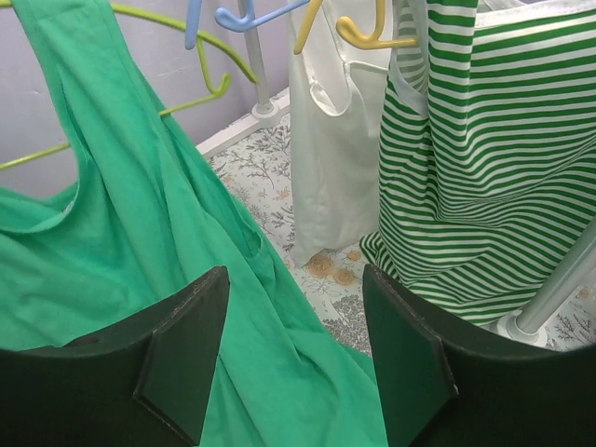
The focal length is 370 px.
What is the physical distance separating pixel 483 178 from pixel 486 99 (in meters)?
0.075

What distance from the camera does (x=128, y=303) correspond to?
0.365 meters

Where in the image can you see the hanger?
(190, 37)

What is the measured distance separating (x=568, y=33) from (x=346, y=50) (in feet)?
0.528

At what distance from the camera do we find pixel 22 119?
53.8 centimetres

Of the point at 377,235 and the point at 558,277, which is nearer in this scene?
the point at 558,277

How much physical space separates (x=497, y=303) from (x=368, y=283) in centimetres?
37.1

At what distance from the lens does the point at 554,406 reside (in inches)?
1.69

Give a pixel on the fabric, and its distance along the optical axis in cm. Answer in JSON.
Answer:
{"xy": [140, 233], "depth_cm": 35.0}

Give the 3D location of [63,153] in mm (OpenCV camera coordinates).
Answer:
(-391, -124, 604)

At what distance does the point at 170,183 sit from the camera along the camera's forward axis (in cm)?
34.0

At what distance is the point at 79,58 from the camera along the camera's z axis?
0.957 ft

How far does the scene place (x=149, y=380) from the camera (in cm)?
7.2

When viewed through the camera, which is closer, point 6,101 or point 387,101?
point 387,101

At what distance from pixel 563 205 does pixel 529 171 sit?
0.194 ft

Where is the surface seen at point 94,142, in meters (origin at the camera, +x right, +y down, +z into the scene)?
(-0.177, -0.074, 0.316)

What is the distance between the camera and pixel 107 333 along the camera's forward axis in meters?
0.080

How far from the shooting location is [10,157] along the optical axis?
554 mm

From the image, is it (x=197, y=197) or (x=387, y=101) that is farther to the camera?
(x=197, y=197)
